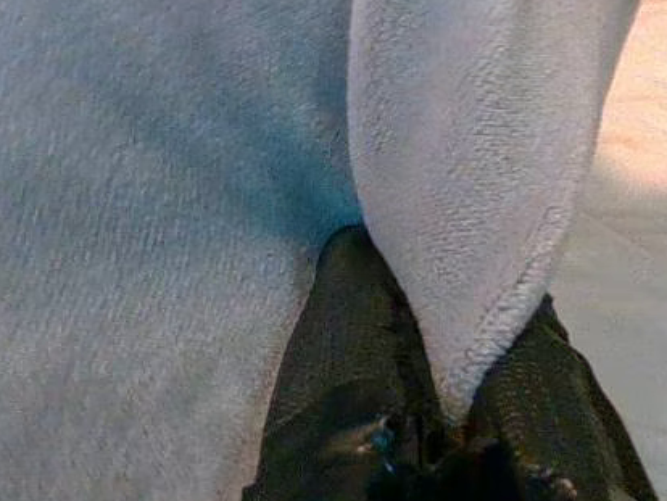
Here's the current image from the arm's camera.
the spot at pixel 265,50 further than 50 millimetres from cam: Yes
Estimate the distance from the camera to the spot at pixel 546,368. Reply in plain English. The depth of the spot at pixel 546,368 is 64 millimetres.
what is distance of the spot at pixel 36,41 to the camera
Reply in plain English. In camera coordinates, the spot at pixel 36,41 has a depth of 81 millimetres.
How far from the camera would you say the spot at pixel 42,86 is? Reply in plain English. The estimated depth of the spot at pixel 42,86 from the camera is 81 millimetres.
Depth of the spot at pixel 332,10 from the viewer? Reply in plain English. The spot at pixel 332,10 appears at a camera distance of 82 millimetres.
